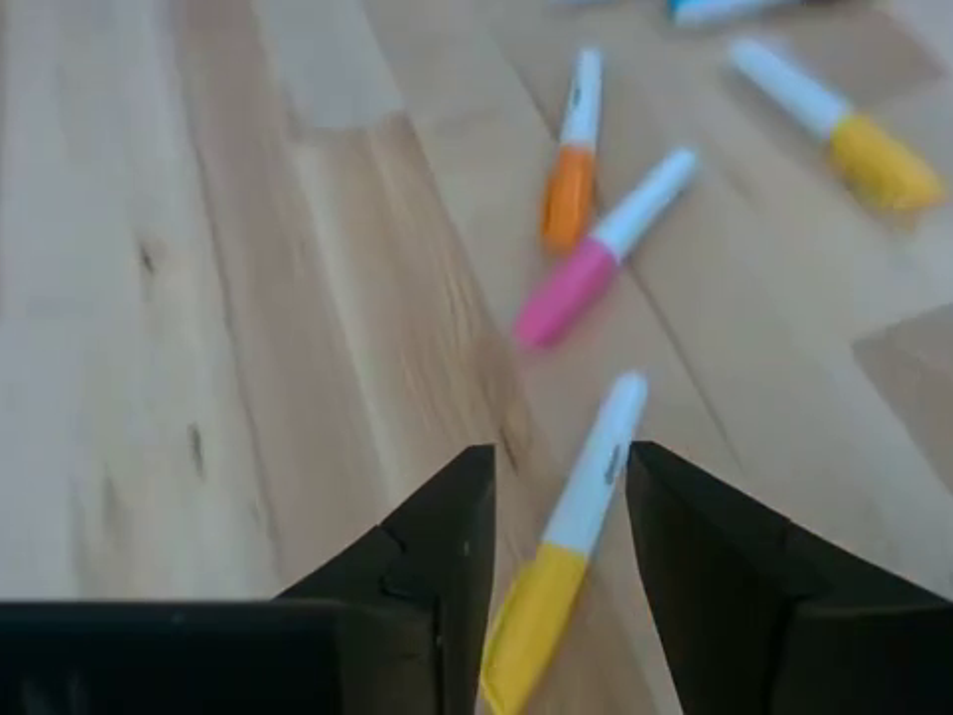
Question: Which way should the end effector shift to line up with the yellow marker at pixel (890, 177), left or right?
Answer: Right

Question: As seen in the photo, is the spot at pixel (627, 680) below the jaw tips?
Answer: Yes

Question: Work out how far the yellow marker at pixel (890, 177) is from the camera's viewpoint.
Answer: About 19.4 cm

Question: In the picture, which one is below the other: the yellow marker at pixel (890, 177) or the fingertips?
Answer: The fingertips

